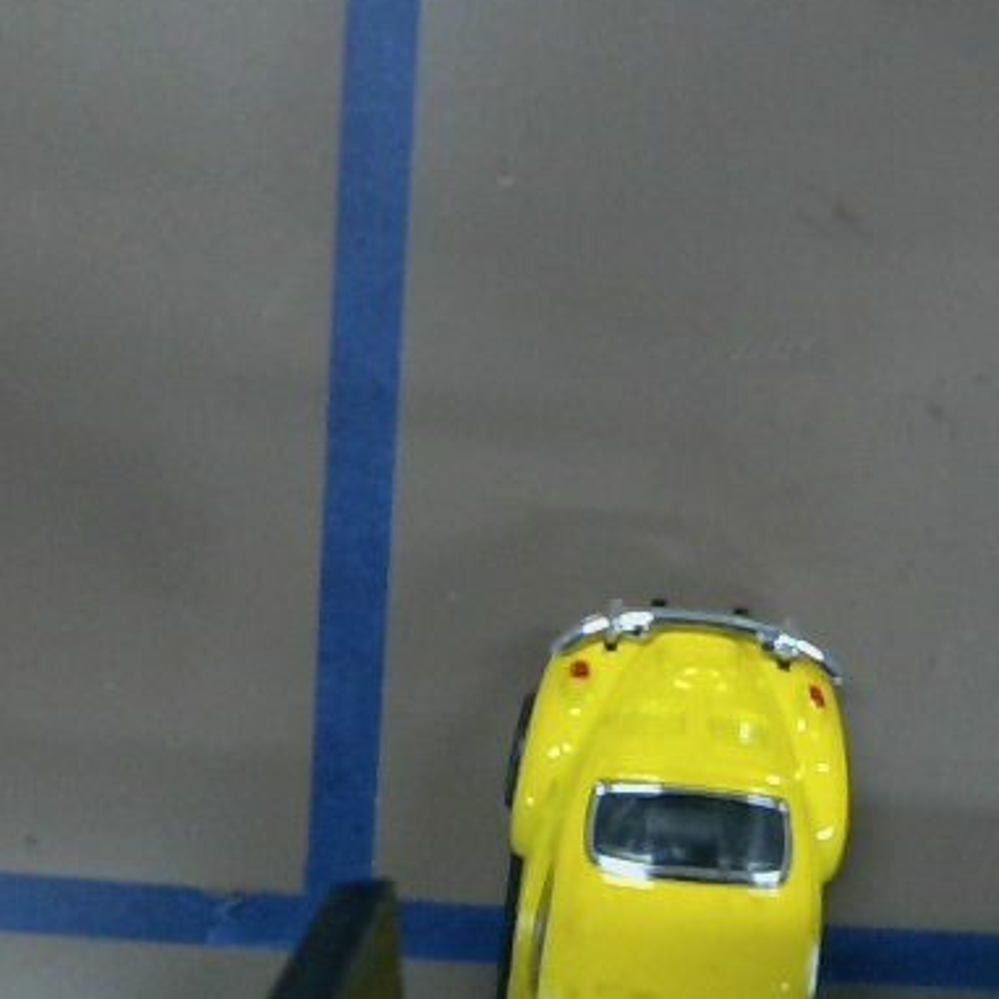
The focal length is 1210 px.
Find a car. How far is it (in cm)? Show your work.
Pixel: (678, 778)
Opposite edges: (511, 841), (839, 870)
Size in the image = √((839 - 511)² + (870 - 841)²) = 329 px
Real size ≈ 4.6 cm
Distance = focal length × real size / size in the image = 1210 × 4.6 / 329 = 16.9 cm
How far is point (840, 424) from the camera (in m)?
0.180
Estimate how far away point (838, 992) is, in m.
0.195
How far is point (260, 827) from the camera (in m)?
0.187
